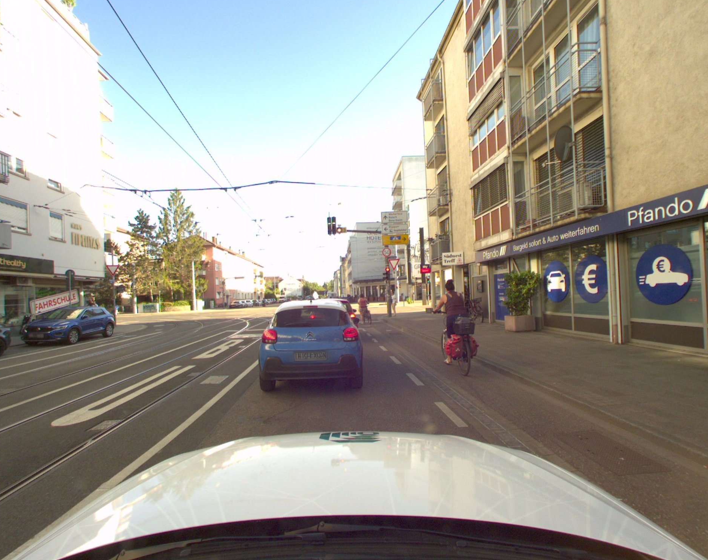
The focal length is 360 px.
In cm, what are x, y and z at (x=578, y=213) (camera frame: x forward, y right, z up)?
(876, 525, 153)

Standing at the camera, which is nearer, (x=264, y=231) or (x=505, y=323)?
(x=505, y=323)

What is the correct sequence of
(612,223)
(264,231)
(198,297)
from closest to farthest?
(612,223) < (264,231) < (198,297)

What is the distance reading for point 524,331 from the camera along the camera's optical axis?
37.3ft

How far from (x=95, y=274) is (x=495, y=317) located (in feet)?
78.2

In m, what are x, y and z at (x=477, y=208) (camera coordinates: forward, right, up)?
(14.68, 4.87, 2.79)

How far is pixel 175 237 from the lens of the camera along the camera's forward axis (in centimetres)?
5685

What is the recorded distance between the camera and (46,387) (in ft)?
21.4

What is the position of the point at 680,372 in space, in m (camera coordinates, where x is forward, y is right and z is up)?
(5.60, 4.93, -1.38)

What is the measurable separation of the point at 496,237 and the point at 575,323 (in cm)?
408

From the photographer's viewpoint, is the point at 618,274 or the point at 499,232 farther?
the point at 499,232

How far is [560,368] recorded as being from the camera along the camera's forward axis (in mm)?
6367

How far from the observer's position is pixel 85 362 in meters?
9.28

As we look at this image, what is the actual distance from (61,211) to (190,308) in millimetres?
41114

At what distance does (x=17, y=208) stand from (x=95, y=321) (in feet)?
23.0

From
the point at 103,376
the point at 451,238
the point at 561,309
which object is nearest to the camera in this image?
the point at 103,376

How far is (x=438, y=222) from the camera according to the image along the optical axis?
2148cm

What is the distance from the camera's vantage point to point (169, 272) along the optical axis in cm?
6040

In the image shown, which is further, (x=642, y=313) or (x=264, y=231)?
(x=264, y=231)

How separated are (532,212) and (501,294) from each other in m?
3.60

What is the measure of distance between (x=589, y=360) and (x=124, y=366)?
392 inches

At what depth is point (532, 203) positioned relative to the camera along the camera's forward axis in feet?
38.5

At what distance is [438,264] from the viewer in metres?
19.4
